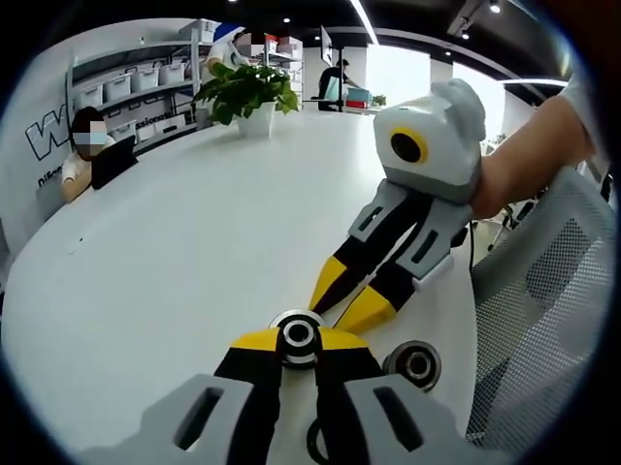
Input: From where this photo was taken, how far away is point <420, 354>? In centimetres, please.
Output: around 10.6 cm
Input: Find the real distance, not the image one, between point <262, 289> and point <449, 329>. In centimetres, please.
Output: around 17.2 cm
Input: Quick one: depth of point <262, 289>? In centimetres, please.
Output: around 17.3 cm
Input: What distance separates point <464, 254> from the camera? In centimetres, please.
Output: around 20.6 cm
Input: Need depth of point <426, 277> from the camera. In centimetres, please.
Output: around 10.8 cm
